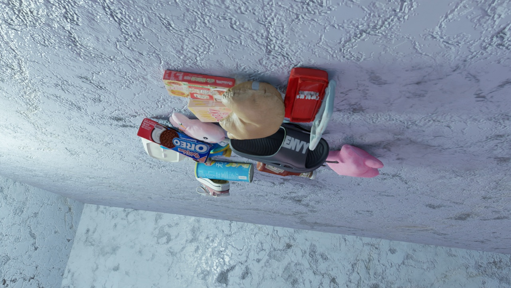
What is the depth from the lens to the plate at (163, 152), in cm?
126.4
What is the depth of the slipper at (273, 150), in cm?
95.0
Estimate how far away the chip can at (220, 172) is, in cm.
136.2
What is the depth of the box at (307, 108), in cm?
75.9
